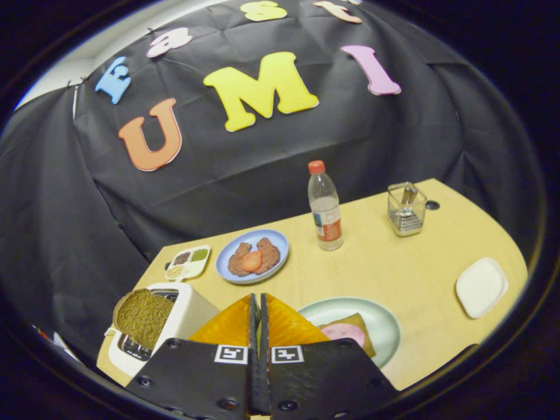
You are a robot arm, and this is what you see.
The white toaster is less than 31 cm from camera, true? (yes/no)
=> yes
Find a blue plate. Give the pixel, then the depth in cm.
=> (234, 271), 44.9 cm
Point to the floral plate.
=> not found
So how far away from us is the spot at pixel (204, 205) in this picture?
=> 75.6 cm
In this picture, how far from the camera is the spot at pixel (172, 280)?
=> 47.5 cm
